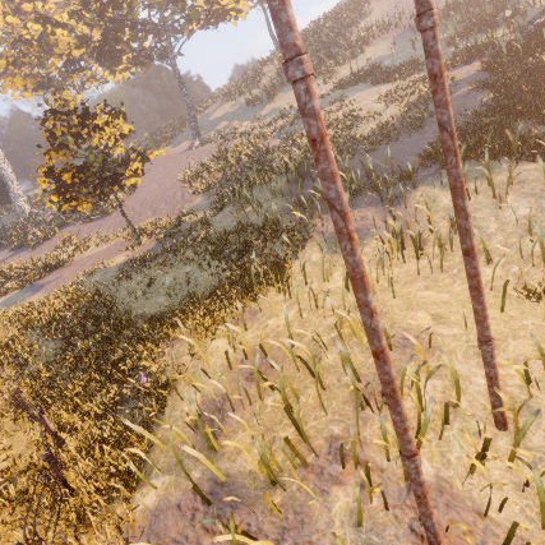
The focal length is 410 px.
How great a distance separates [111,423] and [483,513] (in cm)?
797

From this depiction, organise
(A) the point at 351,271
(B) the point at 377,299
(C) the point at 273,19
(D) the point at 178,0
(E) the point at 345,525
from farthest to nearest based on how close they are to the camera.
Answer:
(D) the point at 178,0 → (B) the point at 377,299 → (E) the point at 345,525 → (A) the point at 351,271 → (C) the point at 273,19

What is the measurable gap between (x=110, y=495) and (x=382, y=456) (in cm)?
515

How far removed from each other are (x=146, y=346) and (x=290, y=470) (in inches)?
258

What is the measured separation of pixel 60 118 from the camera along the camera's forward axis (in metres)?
17.8

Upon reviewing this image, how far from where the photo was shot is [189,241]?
16.8 meters

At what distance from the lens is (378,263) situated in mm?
10960

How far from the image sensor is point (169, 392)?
9.18 metres

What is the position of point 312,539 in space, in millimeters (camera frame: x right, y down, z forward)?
(480, 3487, 5476)

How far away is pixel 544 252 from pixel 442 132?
6627 mm

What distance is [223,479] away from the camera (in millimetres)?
6842

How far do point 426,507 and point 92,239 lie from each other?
2498 centimetres

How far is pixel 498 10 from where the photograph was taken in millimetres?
25152

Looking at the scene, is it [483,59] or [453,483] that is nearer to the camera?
[453,483]

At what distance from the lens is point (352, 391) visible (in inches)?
293

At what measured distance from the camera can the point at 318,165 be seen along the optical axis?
3.32 metres

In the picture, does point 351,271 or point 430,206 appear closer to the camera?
point 351,271

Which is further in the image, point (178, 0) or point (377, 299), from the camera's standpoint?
point (178, 0)

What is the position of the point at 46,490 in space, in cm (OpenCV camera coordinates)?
(-499, 480, 851)

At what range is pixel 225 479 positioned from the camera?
22.5 feet

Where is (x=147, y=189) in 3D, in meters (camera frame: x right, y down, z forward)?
(-9.29, -6.09, 29.00)

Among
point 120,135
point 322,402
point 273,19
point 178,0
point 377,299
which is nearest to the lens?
point 273,19

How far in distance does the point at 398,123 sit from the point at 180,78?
21.8 metres
